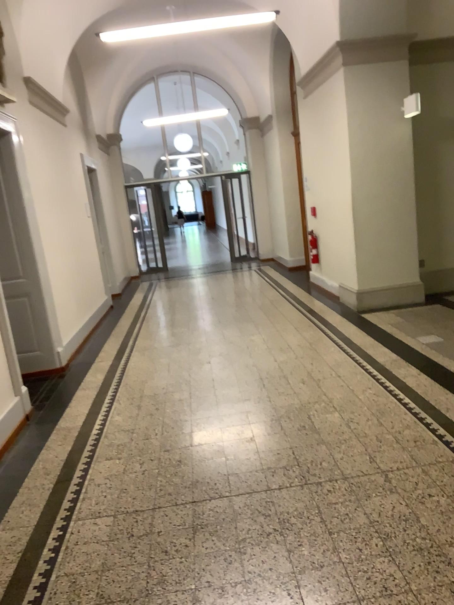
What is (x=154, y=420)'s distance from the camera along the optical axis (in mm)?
3621

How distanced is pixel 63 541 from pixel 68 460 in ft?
2.69

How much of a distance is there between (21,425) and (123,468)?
1176 mm

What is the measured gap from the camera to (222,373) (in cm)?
441

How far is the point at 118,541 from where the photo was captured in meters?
2.35

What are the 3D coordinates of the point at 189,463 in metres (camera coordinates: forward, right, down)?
(2.97, -0.23, 0.96)

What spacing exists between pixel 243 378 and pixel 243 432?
985 mm

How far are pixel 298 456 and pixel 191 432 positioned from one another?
79 cm

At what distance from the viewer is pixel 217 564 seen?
6.98 ft

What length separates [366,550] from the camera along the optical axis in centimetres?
210

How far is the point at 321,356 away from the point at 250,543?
2474mm

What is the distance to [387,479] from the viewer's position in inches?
101

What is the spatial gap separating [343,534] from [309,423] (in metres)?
1.12

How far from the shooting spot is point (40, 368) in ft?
15.8

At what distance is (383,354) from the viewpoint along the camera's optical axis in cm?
439

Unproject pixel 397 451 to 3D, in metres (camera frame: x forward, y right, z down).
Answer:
(2.82, 0.94, 0.84)

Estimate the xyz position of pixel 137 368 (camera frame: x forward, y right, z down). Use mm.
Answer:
(4824, -865, 648)

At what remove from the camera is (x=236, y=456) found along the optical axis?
299 centimetres
